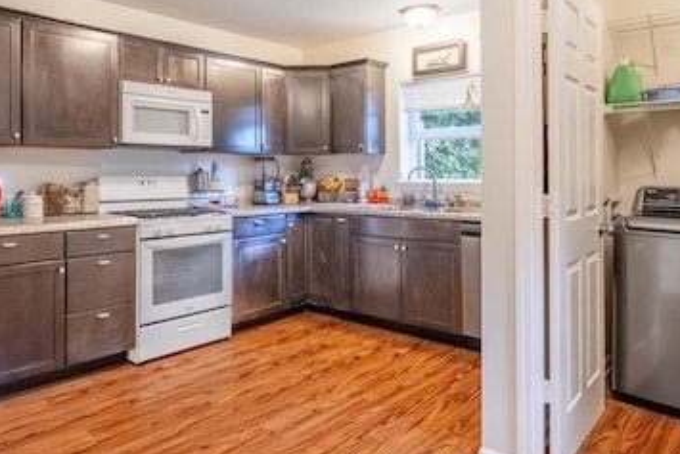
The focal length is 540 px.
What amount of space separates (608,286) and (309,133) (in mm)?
2568

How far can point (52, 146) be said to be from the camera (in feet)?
10.4

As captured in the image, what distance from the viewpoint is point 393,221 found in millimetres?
4002

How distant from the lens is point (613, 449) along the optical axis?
2.54 metres

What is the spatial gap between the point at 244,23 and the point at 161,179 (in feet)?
4.88

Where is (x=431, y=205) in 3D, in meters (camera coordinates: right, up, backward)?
(0.70, 0.18, -4.42)

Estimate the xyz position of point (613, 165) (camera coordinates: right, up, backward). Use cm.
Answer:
(161, 38, -346)

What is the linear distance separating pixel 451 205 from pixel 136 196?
7.94 feet

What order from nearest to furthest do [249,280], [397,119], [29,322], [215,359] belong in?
[29,322] → [215,359] → [249,280] → [397,119]

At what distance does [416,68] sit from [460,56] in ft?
1.29

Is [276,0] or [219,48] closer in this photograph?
[276,0]

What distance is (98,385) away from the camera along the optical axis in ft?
9.60

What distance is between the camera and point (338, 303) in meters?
4.38

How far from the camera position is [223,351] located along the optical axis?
3577mm

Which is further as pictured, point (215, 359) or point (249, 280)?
point (249, 280)

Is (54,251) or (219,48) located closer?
(54,251)

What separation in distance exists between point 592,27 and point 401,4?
1673mm

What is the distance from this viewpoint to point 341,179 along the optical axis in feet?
16.5

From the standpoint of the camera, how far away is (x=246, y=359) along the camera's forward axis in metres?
3.44

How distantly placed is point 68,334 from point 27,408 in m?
0.43

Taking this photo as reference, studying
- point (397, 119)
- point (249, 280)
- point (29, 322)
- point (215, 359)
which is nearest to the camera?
point (29, 322)

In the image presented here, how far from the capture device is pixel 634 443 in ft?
8.53

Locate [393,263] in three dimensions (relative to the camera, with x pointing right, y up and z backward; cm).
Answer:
(36, -25, -404)
